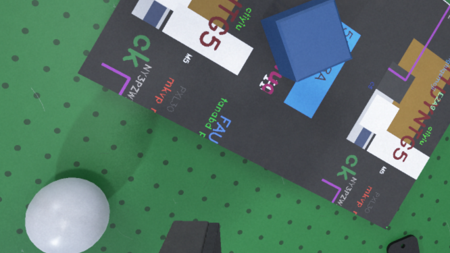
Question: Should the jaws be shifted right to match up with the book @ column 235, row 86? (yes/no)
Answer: no

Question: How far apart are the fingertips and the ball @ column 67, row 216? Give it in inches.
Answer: approx. 7.2in

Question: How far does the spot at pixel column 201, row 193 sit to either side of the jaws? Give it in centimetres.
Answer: left by 7.1cm

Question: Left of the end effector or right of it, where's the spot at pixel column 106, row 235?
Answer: left

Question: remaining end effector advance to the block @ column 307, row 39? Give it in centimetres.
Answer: approx. 15.4cm

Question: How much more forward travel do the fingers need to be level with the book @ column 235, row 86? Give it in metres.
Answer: approx. 0.171m

